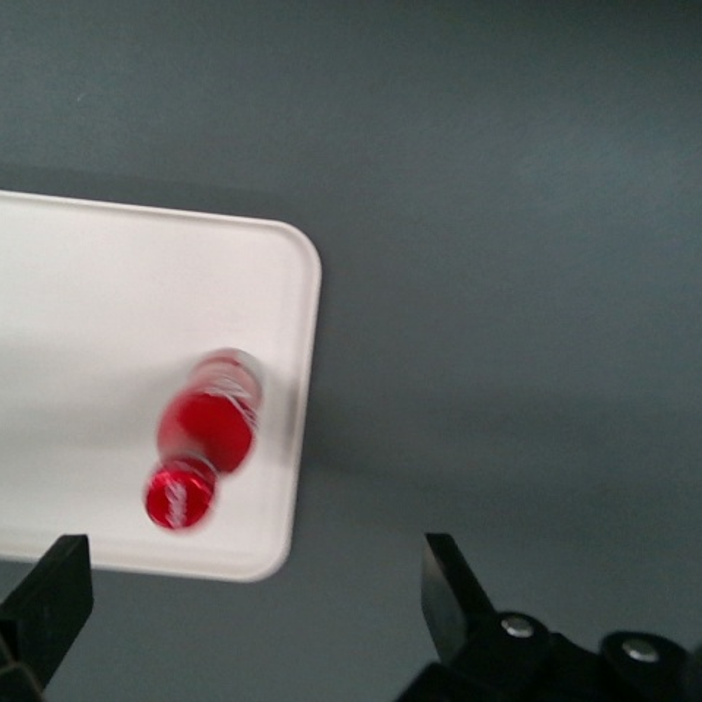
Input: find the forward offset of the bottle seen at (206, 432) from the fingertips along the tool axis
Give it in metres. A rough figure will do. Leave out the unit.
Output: 0.13
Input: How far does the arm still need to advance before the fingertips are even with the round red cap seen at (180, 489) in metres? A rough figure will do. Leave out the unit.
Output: 0.09
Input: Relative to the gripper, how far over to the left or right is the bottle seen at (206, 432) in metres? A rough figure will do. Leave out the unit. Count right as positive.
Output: -0.03
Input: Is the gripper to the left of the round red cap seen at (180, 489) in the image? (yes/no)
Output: no
